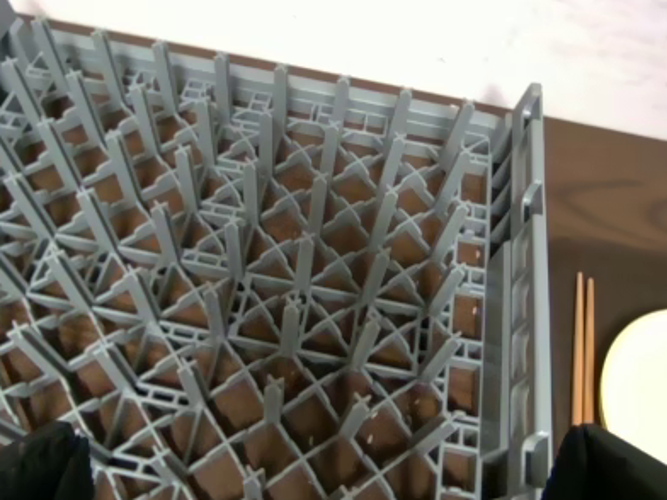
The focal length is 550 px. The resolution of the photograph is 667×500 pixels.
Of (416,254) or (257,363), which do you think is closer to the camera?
(257,363)

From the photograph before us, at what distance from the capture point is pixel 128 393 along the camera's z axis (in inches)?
15.17

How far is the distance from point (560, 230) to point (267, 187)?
0.275m

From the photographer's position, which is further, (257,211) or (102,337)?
(257,211)

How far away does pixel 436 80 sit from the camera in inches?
22.99

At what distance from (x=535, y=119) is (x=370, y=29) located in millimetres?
191

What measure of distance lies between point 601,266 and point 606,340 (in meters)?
0.074

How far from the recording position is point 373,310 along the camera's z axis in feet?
1.432

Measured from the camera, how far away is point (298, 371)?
1.358ft

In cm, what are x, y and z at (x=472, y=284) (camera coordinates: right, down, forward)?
(11.5, 2.9, 46.3)

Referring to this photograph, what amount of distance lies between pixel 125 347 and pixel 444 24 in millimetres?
407

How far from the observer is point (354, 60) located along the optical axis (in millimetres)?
577

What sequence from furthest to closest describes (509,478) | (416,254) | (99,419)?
(416,254)
(99,419)
(509,478)

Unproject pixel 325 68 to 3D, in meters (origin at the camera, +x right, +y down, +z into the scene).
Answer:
(-0.009, -0.193, 0.593)

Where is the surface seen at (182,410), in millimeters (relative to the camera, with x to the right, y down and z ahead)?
(-107, 114, 385)

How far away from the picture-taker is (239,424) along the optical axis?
39.1 centimetres

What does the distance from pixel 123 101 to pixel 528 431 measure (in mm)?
457

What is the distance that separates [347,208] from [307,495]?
0.768 feet

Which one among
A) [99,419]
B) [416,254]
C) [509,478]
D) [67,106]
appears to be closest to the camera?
[509,478]

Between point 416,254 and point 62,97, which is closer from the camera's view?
point 416,254

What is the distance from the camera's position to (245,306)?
434 mm

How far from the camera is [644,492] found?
0.072m

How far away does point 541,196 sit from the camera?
41.4cm
